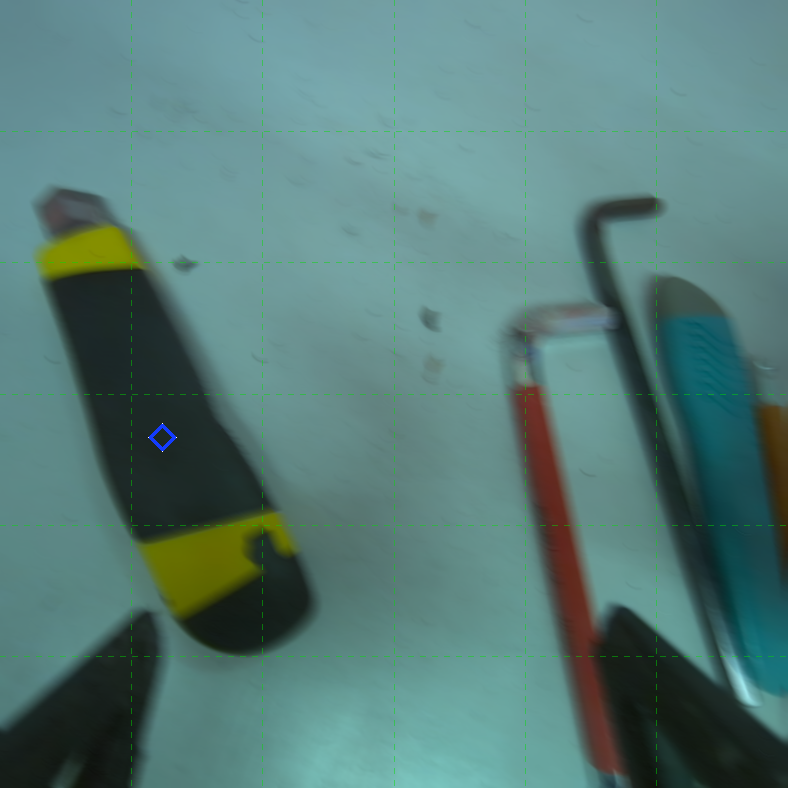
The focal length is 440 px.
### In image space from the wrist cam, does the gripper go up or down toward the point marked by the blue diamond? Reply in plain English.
Should be up.

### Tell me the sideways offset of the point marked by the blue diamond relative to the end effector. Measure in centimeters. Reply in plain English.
Should be 6.4 cm to the left.

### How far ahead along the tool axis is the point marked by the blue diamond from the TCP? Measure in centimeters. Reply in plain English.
Roughly 5.4 cm ahead of the tips.

